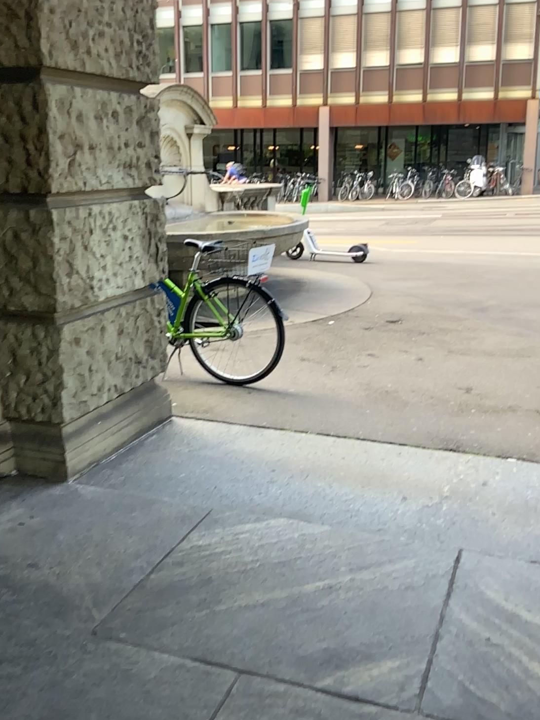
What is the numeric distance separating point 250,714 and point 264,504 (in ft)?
4.08

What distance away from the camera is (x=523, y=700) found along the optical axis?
2.13 metres

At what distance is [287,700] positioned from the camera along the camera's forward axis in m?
2.13

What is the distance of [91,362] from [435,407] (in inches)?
77.8

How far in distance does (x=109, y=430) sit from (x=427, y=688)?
2129 mm

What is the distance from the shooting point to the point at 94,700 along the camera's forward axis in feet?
6.98

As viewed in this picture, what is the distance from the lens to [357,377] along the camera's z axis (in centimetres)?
501

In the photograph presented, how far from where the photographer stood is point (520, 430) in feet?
13.7

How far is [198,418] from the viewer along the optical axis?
440 cm

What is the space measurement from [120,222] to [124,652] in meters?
2.08

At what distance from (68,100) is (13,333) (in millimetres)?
1063

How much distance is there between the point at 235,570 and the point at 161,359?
1658 millimetres

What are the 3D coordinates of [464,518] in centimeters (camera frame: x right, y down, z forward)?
(77, 63, 315)

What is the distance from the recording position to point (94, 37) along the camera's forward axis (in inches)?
133

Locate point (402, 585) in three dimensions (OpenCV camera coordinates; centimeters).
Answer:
(44, 75, 267)

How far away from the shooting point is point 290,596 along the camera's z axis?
2601 mm

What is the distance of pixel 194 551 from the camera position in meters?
2.88

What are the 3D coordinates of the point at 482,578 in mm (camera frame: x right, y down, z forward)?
(724, 738, 2721)
